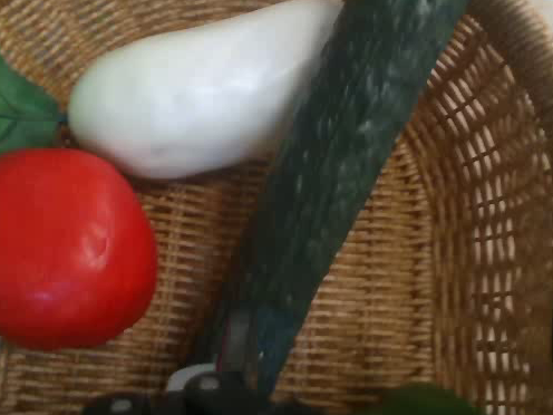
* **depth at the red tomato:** 0.223 m.
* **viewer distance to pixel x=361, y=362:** 0.276 m.
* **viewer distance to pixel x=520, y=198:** 0.260 m.
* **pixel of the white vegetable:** x=197, y=98
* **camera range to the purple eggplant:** Purple eggplant not visible.
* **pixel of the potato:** Potato not found.
